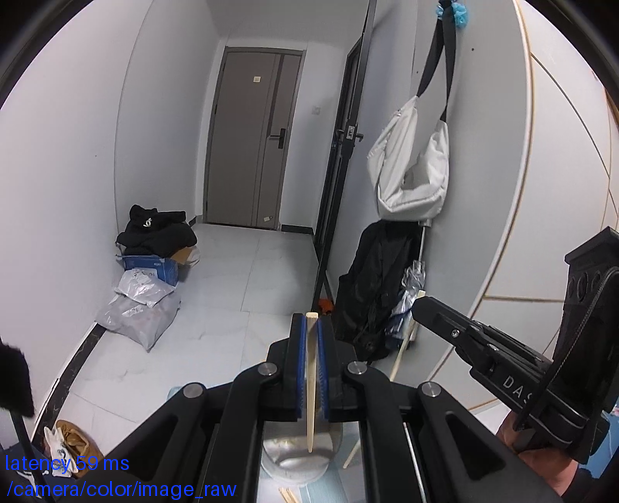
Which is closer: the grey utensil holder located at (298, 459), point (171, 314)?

grey utensil holder located at (298, 459)

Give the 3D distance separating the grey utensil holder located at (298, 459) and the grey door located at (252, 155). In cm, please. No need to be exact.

249

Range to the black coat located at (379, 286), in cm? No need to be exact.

56

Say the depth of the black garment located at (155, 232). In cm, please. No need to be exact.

107

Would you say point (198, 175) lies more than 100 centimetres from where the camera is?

Yes

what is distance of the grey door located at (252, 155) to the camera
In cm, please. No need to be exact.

223

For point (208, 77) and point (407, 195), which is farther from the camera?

point (208, 77)

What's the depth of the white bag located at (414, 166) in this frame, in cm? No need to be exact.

51

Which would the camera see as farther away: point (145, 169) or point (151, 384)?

point (145, 169)

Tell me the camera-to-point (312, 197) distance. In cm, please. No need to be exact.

250

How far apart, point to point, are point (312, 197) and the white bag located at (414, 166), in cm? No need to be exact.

206

